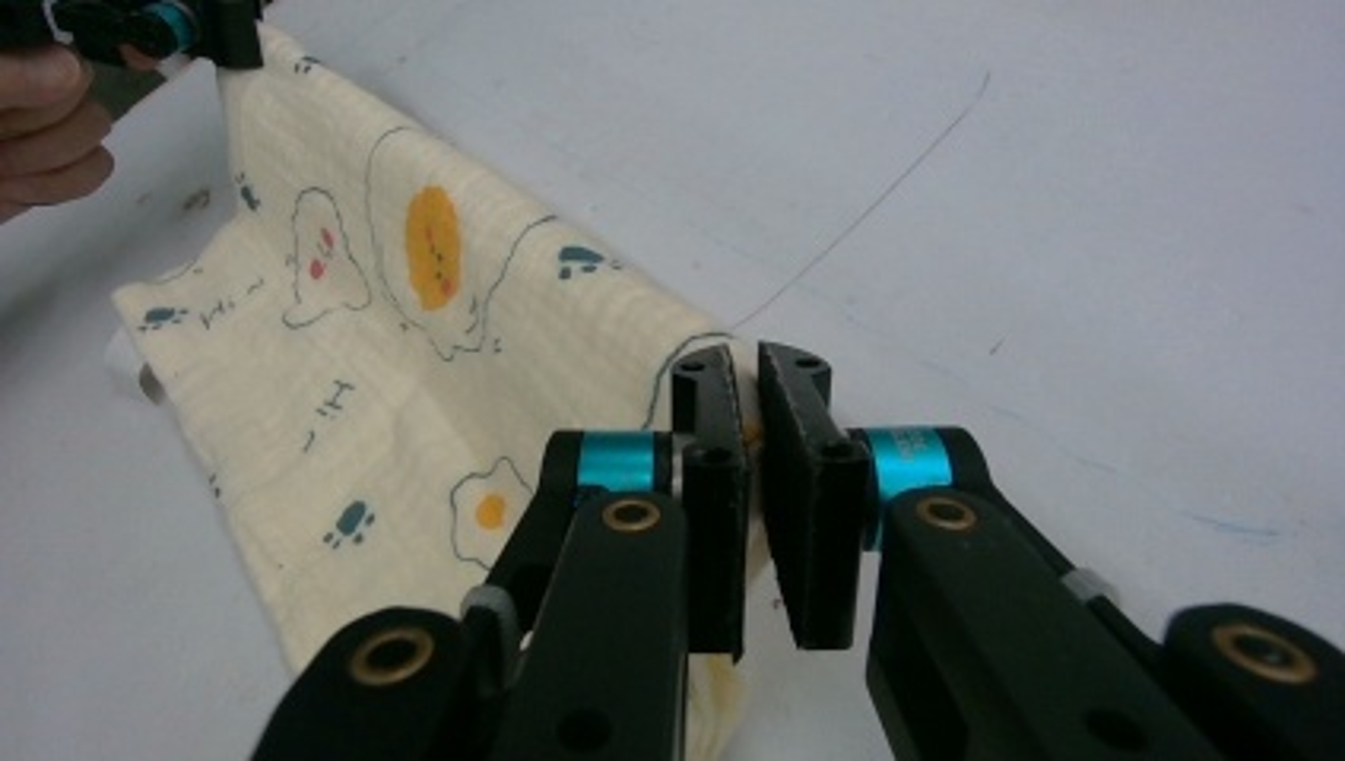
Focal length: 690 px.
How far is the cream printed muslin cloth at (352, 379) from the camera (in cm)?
20.8
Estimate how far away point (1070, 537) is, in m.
0.136
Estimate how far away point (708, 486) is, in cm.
7.5
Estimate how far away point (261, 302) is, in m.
0.272
